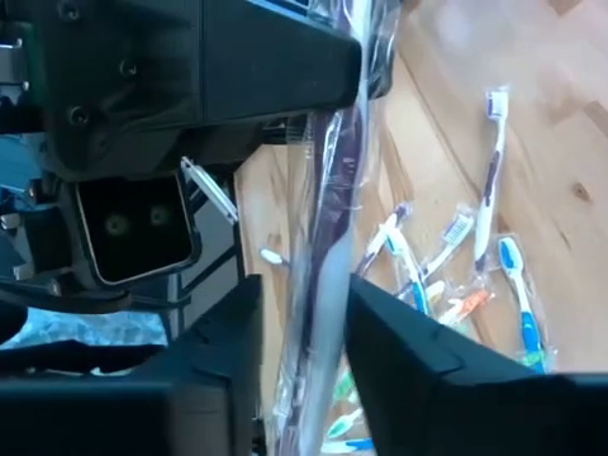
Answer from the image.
camera proximity the point at (532, 185) vs the point at (395, 180): the point at (532, 185)
the point at (499, 209) z-depth: 16 inches
camera depth of the point at (394, 343): 3 inches
depth of the point at (525, 99): 16 inches
depth of the point at (436, 103): 19 inches
the point at (219, 148) camera depth: 5 inches
